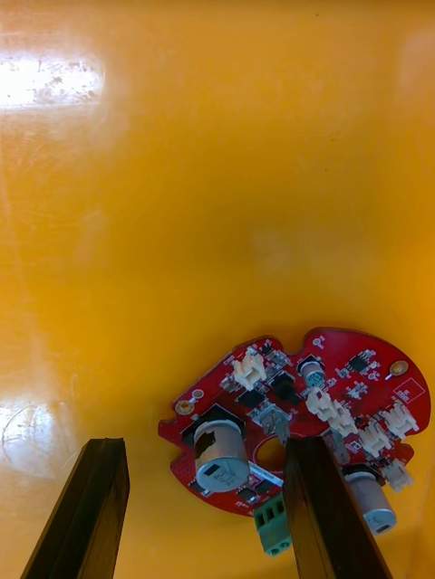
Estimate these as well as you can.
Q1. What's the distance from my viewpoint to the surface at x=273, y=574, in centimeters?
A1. Approx. 16.1cm.

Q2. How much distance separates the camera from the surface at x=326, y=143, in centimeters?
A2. Approx. 10.0cm.

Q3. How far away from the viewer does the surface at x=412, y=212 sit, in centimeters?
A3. Approx. 11.2cm.

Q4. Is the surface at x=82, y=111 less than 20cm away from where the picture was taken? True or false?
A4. True.

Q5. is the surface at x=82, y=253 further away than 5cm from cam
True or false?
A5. True.

